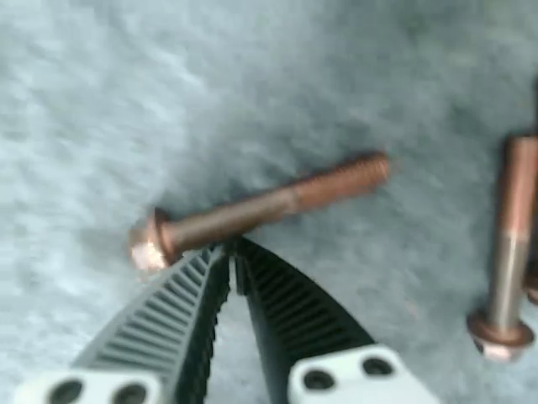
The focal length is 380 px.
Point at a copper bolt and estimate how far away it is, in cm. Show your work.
Location: (270, 207)
Opposite edges: (129, 251), (385, 155)
Size in pixels = sqrt((385 - 129)**2 + (251 - 155)**2) = 273 px
Physical size ~ 8.3 cm
Distance = focal length * physical size / size in pixels = 380 * 8.3 / 273 = 11.6 cm
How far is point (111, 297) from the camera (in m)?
0.131
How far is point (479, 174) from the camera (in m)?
0.120
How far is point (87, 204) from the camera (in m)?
0.119
